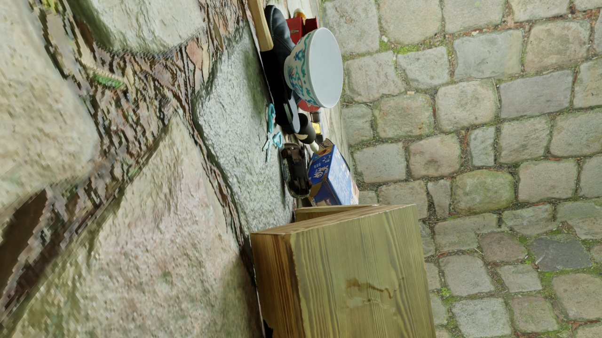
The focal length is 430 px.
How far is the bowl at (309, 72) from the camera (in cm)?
80.2
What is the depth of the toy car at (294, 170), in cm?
83.0
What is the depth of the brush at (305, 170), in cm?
107.0
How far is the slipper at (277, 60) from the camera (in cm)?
89.5
